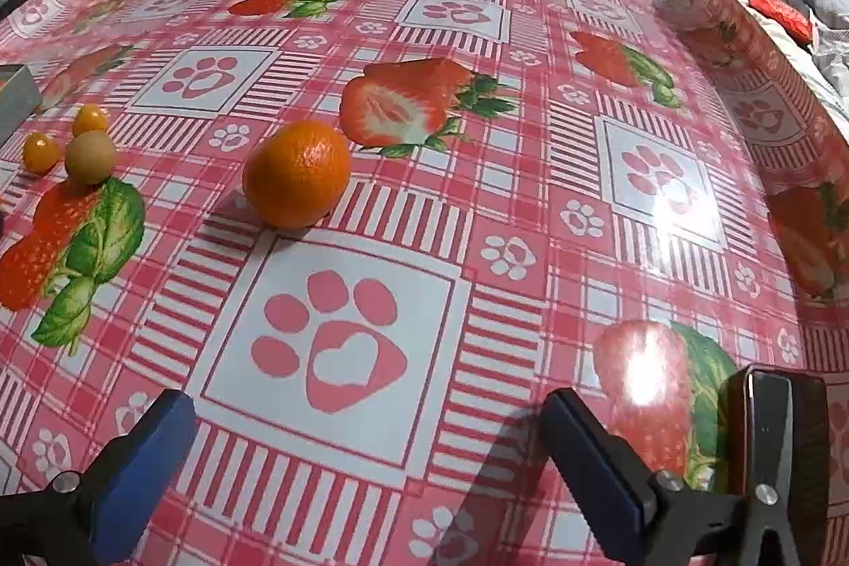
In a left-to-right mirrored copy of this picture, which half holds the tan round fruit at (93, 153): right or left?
right
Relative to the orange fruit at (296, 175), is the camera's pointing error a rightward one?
yes
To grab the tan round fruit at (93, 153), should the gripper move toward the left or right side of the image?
left
